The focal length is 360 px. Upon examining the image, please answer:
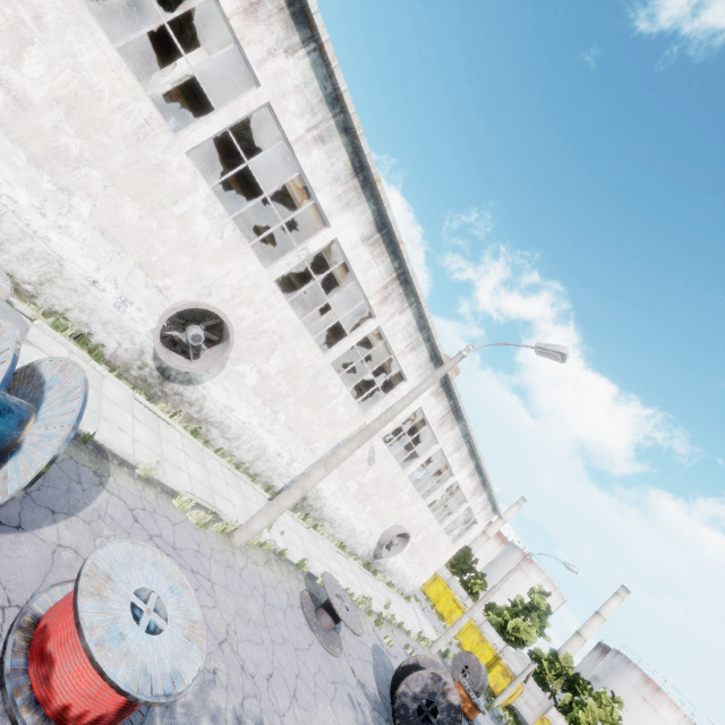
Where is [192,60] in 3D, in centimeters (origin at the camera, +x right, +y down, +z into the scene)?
(-504, -893, 1073)

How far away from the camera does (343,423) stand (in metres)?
16.3

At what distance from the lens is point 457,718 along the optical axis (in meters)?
10.7

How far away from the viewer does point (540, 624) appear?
42.0m

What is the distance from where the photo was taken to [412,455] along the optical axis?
1422 inches

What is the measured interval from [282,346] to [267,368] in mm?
1000

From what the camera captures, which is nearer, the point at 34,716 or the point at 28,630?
the point at 34,716

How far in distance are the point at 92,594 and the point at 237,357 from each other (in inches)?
350

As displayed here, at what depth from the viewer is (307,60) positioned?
9.70m

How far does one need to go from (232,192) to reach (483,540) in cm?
7734

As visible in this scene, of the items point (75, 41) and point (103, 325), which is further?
point (103, 325)

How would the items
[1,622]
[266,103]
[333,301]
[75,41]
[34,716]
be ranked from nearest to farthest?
[34,716]
[1,622]
[75,41]
[266,103]
[333,301]

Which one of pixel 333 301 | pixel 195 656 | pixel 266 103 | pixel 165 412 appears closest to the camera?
pixel 195 656

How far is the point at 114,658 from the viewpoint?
150 inches

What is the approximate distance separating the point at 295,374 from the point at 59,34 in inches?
406

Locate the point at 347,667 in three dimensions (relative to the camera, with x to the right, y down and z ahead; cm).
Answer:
(-45, 906, 1076)

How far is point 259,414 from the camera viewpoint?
1391cm

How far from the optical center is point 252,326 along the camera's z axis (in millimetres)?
12211

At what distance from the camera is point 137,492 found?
772 cm

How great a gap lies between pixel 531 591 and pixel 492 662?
1357 cm

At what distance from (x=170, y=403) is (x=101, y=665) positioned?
9045 mm

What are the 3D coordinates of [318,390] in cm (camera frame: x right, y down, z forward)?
(-178, 113, 1482)

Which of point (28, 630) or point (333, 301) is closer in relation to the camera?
point (28, 630)
